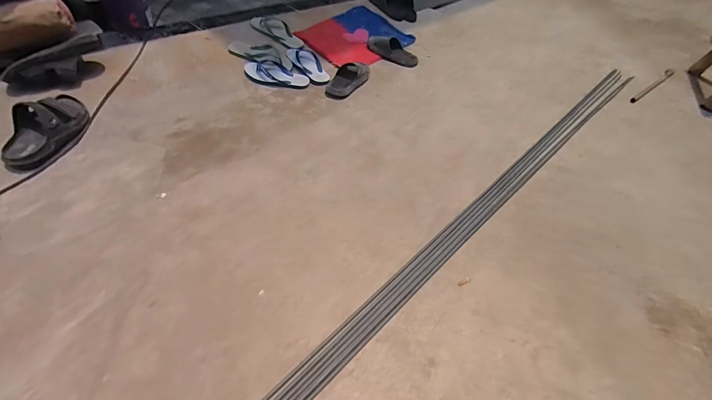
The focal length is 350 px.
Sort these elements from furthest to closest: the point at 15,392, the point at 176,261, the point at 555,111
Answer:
the point at 555,111 → the point at 176,261 → the point at 15,392

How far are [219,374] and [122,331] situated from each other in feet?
0.736

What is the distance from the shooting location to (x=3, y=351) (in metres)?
0.654

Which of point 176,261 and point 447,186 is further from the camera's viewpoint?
point 447,186

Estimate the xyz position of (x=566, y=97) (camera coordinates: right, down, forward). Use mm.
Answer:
(950, -463, 1532)

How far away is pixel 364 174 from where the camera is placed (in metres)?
1.044

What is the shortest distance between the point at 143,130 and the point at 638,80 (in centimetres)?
224.2

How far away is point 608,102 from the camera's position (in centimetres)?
153.1

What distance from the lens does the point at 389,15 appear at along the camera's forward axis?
2070 mm

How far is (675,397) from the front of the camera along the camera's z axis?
64.6 cm

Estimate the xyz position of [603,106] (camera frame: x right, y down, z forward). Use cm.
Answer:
(109.3, -41.4, 149.4)

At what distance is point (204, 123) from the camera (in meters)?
1.206

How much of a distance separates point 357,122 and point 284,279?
2.268ft

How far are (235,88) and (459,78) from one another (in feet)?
3.251

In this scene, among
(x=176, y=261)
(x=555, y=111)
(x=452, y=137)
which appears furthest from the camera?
(x=555, y=111)

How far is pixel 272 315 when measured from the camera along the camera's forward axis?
715 mm

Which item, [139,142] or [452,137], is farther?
[452,137]

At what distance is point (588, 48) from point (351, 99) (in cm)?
165.7

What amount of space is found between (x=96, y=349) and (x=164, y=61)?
1.129 meters

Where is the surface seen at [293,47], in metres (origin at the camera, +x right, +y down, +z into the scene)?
(-0.279, -0.690, 1.585)

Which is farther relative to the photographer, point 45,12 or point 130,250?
point 45,12

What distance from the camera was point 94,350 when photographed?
2.171 ft

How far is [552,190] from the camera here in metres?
1.046
